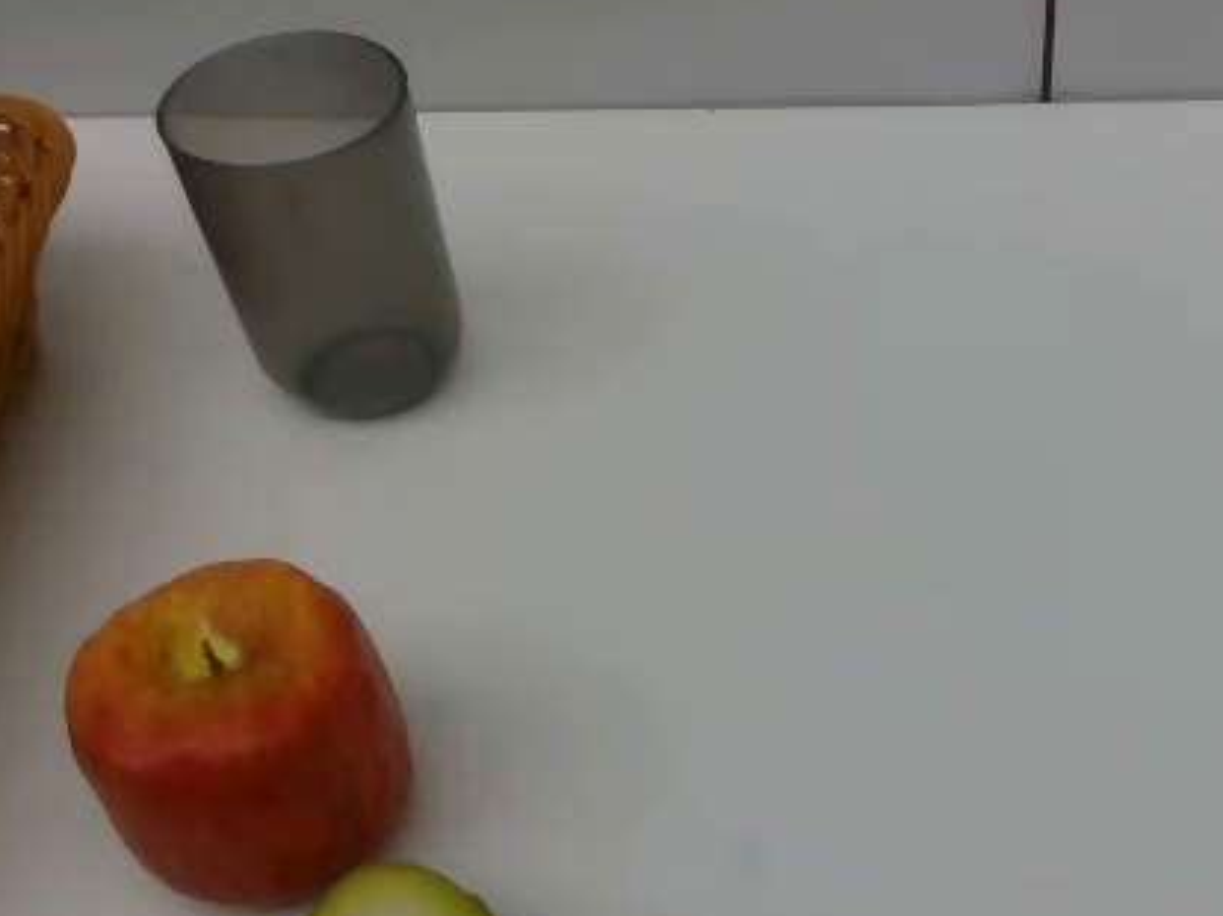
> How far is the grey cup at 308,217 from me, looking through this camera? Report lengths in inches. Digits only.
20.2
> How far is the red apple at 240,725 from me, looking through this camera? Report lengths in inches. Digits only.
15.8
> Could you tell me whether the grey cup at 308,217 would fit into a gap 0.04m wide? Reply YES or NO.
NO
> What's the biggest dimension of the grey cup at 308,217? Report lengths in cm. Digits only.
11.7
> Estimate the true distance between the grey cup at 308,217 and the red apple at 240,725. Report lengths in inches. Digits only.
7.1
